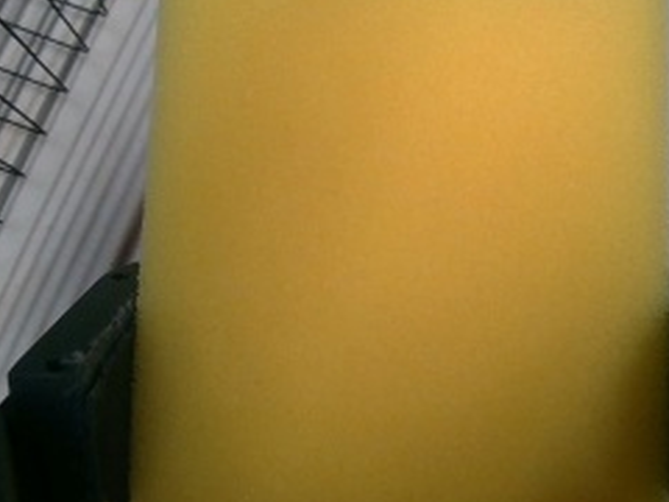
Operator: Does the spot at pixel (246,416) lie farther from the camera than the spot at pixel (110,149)? Return a boolean.
Robot: false
Operator: Quick check: how far is the sponge at (411,255) from the spot at pixel (110,149)? [inches] Reply in plain English.
Robot: Somewhere around 4.8 in.
Operator: depth from camera for the sponge at (411,255)
[inches] Reply in plain English.
Robot: I'd say 2.9 in.
